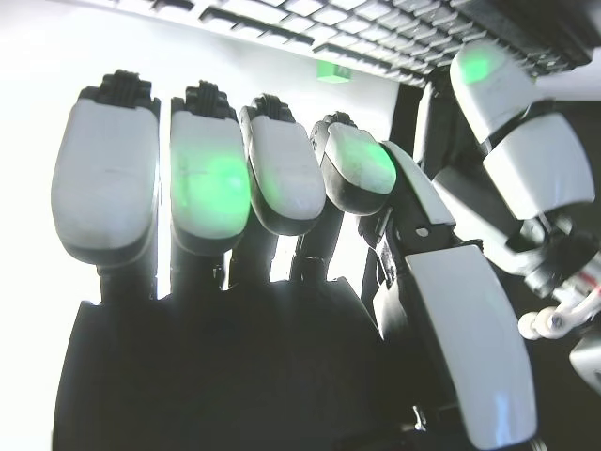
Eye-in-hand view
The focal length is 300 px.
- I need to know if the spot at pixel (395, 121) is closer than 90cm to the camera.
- Yep
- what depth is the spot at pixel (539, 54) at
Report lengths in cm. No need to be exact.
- 20cm
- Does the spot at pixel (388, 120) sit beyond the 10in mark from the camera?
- Yep
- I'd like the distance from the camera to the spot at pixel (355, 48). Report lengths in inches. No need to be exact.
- 8in
